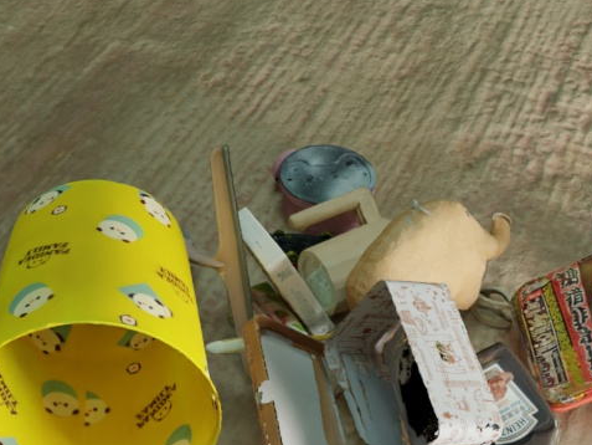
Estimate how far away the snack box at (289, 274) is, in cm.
120.4
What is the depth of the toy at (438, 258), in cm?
122.3
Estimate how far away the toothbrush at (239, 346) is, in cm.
115.1
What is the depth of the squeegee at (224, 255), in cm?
123.9
